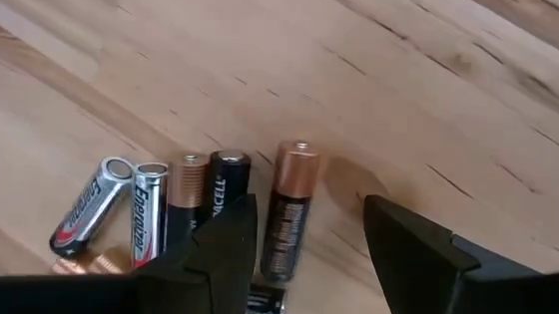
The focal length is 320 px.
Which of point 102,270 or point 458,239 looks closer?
point 458,239

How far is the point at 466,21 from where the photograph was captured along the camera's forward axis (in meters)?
0.088

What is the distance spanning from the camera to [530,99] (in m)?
0.089

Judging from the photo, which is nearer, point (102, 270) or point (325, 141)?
point (325, 141)

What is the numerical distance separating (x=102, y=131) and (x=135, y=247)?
48mm

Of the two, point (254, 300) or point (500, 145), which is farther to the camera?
point (254, 300)

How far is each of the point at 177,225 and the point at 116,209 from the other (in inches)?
1.45

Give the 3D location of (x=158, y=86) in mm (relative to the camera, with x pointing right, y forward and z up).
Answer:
(-44, 117, 26)

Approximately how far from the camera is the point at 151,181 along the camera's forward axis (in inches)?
4.56

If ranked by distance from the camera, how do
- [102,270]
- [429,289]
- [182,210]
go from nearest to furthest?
[429,289], [182,210], [102,270]

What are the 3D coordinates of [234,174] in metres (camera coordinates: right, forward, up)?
(-0.015, 0.109, -0.006)

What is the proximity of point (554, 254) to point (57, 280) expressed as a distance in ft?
0.417

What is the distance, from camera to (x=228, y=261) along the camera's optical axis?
2.79 inches

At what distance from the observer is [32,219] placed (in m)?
0.153

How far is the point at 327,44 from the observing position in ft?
0.324

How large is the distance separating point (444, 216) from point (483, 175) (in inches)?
0.69

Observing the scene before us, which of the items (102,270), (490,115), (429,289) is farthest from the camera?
(102,270)

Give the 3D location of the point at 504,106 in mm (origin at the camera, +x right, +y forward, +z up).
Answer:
(65, 91, 15)

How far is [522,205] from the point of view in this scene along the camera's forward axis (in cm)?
9.7

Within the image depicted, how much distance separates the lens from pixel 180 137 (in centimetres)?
12.1

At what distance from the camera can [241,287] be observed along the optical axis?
8.3 centimetres

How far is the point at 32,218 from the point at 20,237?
0.015 m

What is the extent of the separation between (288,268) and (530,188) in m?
0.080
